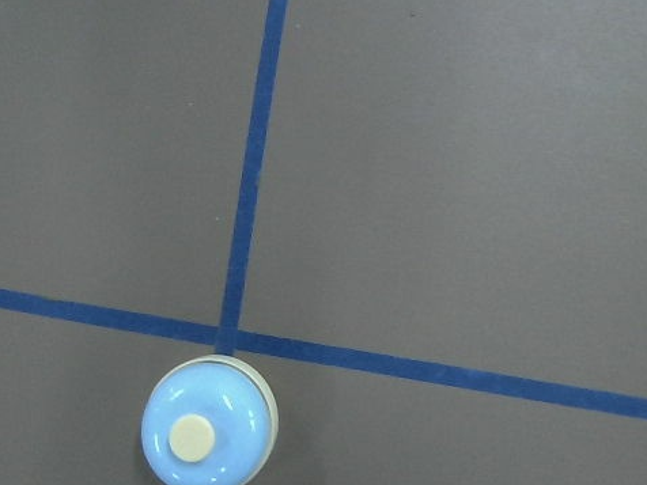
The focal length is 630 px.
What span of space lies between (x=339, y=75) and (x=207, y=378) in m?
0.169

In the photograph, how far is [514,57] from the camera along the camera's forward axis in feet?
1.075

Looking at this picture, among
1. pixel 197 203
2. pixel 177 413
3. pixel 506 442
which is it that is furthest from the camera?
pixel 197 203

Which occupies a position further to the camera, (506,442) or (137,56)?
(137,56)

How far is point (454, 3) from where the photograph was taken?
33.3 centimetres

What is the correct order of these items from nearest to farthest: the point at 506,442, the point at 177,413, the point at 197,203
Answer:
1. the point at 177,413
2. the point at 506,442
3. the point at 197,203

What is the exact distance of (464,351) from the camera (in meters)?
0.316

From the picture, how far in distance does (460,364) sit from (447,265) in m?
0.050

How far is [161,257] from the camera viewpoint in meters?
0.330

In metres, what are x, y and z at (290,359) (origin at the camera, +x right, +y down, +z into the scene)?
(-0.017, 0.059, 0.321)

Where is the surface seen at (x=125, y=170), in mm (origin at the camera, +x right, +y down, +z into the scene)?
(-106, -39, 335)

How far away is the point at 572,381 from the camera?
311 mm

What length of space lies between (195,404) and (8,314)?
122 millimetres

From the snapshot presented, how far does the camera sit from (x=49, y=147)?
33.9 cm

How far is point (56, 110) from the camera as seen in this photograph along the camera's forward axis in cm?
34.1

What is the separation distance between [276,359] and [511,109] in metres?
0.178

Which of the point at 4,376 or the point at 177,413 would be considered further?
the point at 4,376

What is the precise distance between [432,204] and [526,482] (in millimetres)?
143

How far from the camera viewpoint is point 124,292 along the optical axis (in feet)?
1.080

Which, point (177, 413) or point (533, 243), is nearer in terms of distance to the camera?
point (177, 413)

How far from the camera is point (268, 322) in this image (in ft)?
1.060

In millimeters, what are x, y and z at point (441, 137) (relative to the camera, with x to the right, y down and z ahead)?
(62, -55, 326)

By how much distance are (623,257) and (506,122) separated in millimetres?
90
